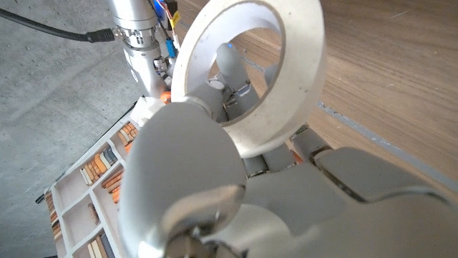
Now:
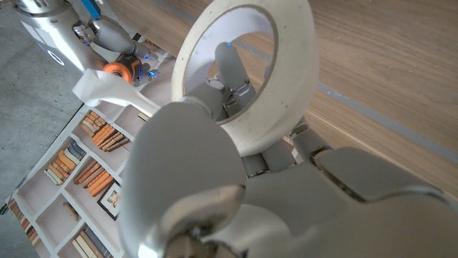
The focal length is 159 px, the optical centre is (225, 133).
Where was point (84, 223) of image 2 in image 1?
[102, 229]
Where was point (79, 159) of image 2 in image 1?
[111, 164]
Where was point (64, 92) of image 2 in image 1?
[110, 103]
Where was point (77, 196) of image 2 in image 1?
[101, 200]
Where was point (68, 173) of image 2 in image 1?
[98, 176]
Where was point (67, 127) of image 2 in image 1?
[107, 133]
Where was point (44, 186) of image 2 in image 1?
[76, 184]
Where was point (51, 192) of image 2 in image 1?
[81, 191]
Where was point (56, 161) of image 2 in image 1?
[92, 163]
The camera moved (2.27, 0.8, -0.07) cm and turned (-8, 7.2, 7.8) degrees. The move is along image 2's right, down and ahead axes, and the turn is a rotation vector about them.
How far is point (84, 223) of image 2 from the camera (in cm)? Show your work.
Match in image 1: (102, 229)
Lens distortion: small, but non-square pixels can throw off triangulation
Estimated depth ≈ 58.8 cm
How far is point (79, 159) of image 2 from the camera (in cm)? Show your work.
Match in image 1: (111, 164)
Lens distortion: small
Corrected for the turn = (111, 164) rotated by (8, -7.2, -7.8) degrees = (86, 161)
Parallax in x = 86 - 79 = 7 px, too small to triangulate
Estimated depth ≈ 67.7 cm
